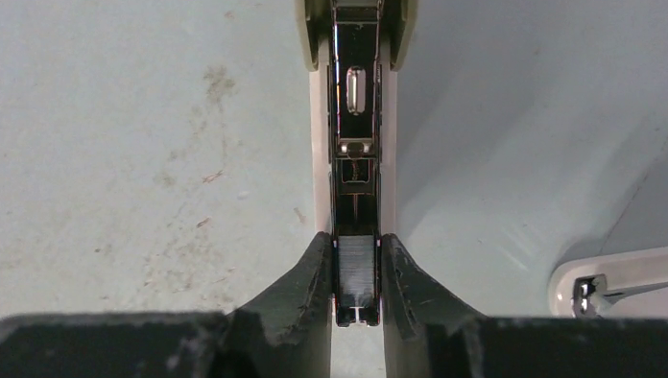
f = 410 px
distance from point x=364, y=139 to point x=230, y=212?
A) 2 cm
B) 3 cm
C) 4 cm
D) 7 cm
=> D) 7 cm
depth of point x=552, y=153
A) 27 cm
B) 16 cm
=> B) 16 cm
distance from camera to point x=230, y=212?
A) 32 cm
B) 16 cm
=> B) 16 cm
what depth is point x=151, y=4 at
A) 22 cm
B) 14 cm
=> B) 14 cm
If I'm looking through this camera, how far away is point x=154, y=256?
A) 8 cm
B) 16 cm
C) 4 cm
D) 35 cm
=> B) 16 cm
